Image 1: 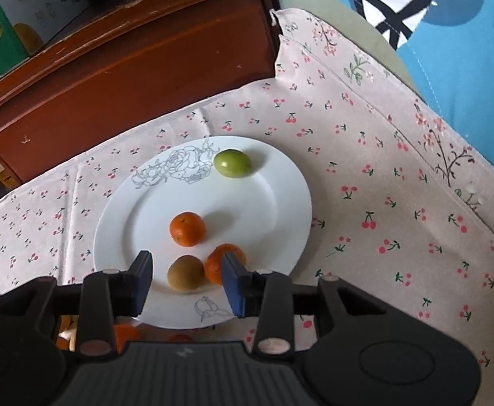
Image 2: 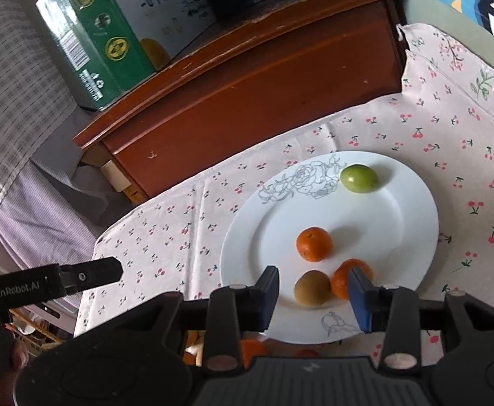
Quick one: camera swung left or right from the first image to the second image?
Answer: Left
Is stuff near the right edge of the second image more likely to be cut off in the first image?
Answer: No
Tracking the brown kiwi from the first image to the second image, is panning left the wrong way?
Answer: Yes
